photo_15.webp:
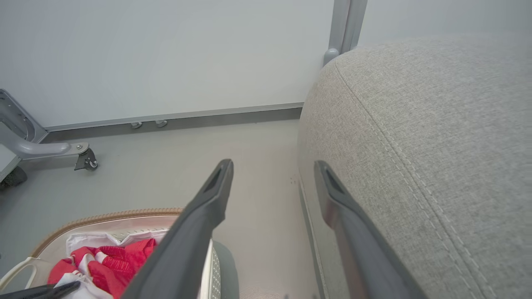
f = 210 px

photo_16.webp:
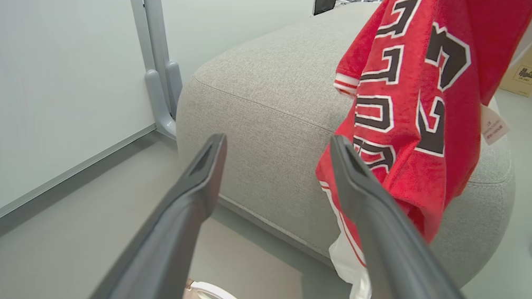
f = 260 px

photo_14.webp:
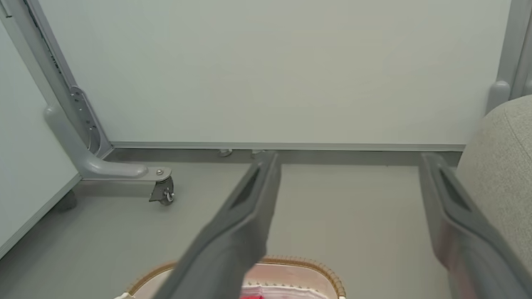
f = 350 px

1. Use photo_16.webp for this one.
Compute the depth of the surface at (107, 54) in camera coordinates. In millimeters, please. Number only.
551
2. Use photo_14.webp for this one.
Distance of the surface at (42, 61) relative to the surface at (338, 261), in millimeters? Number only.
743
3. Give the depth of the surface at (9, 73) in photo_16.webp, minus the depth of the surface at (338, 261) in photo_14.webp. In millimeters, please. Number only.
-220
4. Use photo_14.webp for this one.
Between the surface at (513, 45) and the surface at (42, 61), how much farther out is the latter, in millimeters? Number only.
244
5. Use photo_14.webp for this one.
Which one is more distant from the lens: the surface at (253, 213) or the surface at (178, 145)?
surface at (178, 145)
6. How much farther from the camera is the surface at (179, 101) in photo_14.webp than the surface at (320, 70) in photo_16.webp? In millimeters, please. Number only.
441
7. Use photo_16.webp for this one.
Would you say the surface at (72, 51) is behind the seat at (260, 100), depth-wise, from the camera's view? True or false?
true
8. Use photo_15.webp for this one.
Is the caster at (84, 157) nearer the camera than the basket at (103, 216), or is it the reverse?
basket
